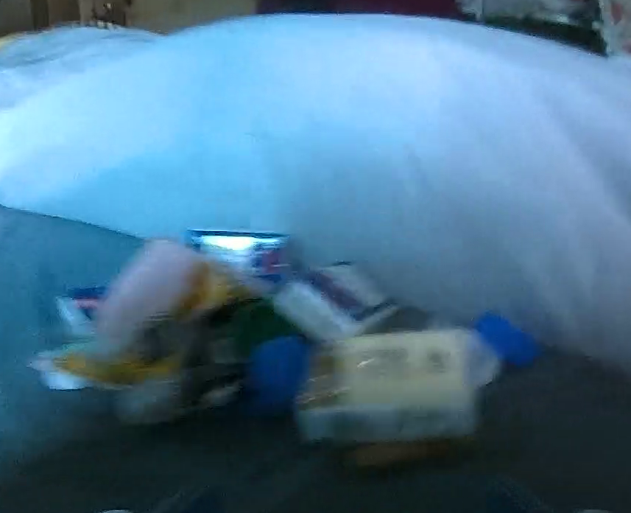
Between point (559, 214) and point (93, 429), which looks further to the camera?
point (559, 214)

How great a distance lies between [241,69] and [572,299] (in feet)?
1.014

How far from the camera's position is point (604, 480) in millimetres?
207

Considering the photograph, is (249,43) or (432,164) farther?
(249,43)

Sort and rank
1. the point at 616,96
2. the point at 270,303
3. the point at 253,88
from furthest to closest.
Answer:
the point at 253,88, the point at 616,96, the point at 270,303

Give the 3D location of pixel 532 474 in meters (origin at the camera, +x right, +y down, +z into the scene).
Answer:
(0.096, 0.094, 0.216)

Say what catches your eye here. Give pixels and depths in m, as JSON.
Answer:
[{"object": "long light-blue rolled duvet", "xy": [419, 159], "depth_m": 0.352}]

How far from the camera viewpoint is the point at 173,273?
29.3 centimetres

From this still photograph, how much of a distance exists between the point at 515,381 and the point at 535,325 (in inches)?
1.80

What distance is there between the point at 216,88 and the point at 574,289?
31.5cm

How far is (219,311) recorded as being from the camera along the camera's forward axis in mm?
292

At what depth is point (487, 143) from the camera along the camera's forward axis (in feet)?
1.113

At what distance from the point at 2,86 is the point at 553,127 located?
0.846 m

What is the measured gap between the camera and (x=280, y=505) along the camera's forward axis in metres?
0.209

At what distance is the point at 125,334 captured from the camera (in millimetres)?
268

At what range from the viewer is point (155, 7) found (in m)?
1.575

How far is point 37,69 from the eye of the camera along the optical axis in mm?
813

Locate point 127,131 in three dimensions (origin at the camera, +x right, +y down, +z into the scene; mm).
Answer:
(-173, -120, 483)
